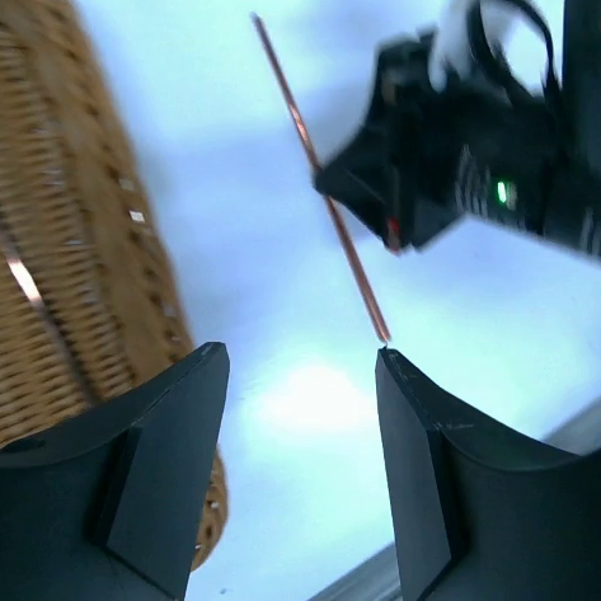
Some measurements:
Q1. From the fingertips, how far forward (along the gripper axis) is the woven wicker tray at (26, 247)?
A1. ~92 mm

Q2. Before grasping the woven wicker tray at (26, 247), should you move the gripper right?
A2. No

